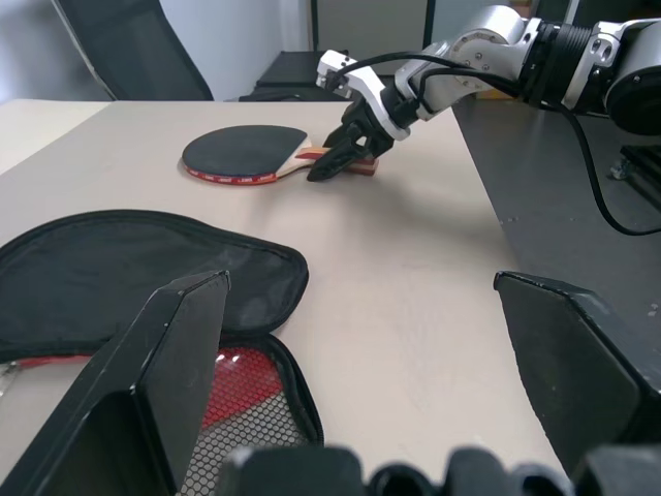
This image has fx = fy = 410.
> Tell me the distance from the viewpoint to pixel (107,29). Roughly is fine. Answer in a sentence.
The depth is 89 cm.
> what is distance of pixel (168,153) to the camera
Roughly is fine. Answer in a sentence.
I'd say 58 cm.
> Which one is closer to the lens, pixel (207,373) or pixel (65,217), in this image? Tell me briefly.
Closer: pixel (207,373)
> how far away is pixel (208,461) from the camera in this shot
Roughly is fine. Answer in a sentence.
It's roughly 22 cm from the lens.
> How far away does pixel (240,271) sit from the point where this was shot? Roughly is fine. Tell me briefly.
Estimated at 34 cm.
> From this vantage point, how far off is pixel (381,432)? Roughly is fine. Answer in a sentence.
The depth is 24 cm.
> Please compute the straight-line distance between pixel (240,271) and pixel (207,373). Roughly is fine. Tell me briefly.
Roughly 27 cm in a straight line.
